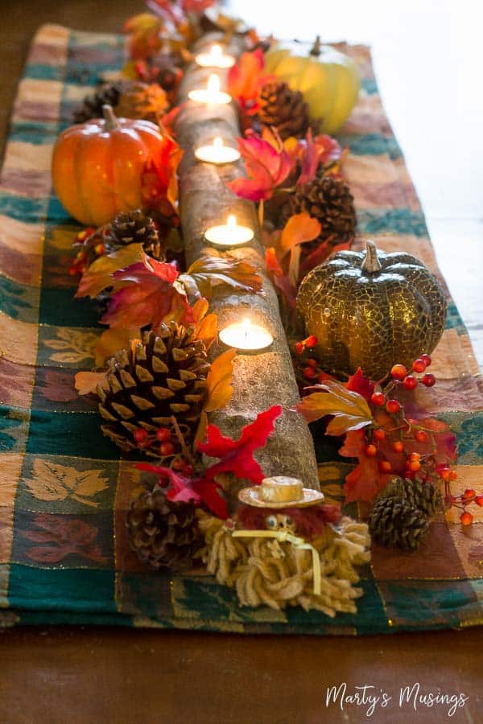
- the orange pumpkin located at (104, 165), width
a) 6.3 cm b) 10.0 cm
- b)
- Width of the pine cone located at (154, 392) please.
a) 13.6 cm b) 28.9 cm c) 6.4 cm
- c)
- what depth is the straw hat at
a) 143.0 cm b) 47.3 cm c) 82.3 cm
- c)
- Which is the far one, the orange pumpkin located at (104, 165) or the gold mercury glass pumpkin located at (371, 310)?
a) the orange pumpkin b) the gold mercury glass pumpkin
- a)
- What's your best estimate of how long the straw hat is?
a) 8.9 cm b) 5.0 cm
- b)
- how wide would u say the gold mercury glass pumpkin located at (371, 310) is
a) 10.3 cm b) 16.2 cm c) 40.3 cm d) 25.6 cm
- a)
